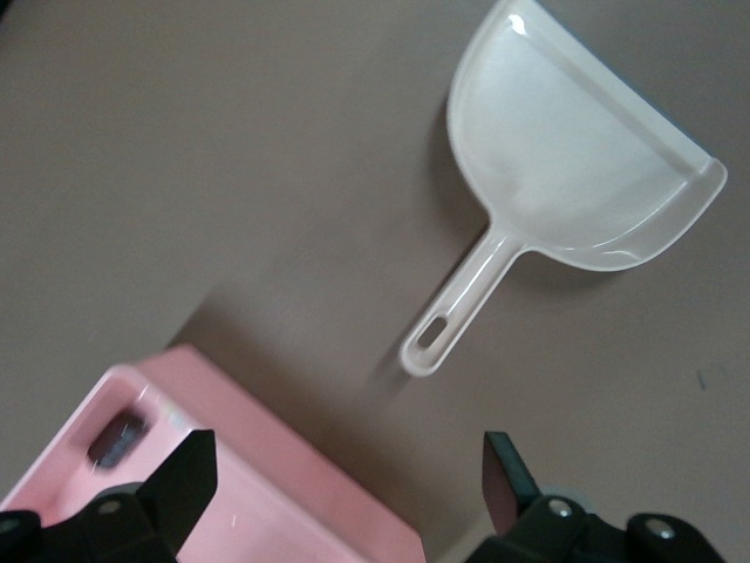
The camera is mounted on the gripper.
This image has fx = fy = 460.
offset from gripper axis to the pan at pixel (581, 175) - right 0.185 m, up 0.138 m
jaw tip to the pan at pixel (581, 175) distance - 0.332 m
